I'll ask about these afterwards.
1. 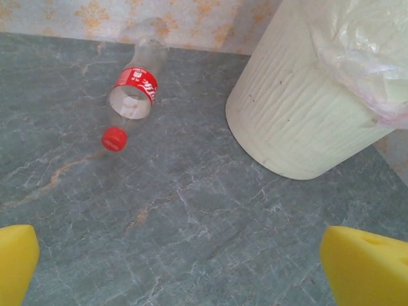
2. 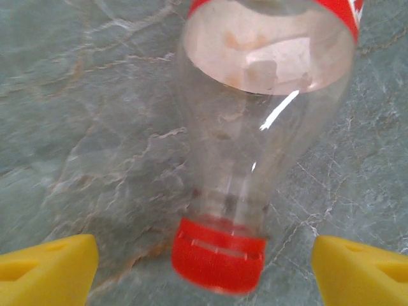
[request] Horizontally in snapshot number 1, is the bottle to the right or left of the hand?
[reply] Left.
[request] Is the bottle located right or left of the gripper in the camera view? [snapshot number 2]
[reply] Right.
